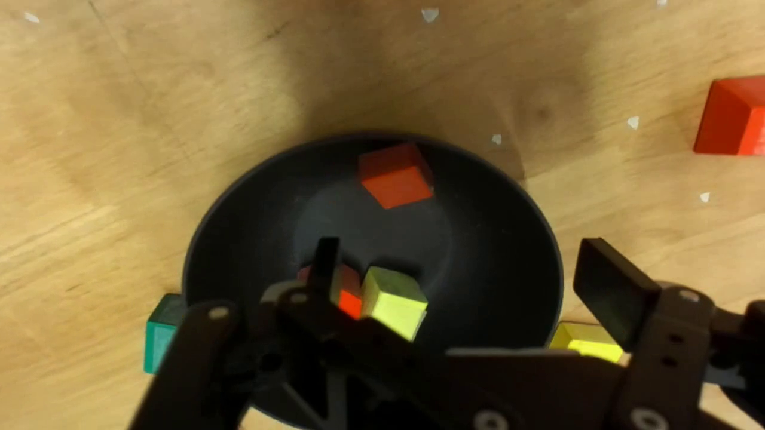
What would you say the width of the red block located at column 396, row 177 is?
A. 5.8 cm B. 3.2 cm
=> B
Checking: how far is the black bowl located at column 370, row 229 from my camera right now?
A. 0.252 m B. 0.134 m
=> A
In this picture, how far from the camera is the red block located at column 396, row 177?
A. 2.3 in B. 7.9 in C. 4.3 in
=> B
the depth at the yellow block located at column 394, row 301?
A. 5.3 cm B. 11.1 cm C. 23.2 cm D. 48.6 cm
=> C
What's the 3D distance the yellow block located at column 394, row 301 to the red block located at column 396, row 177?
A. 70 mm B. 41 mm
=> A
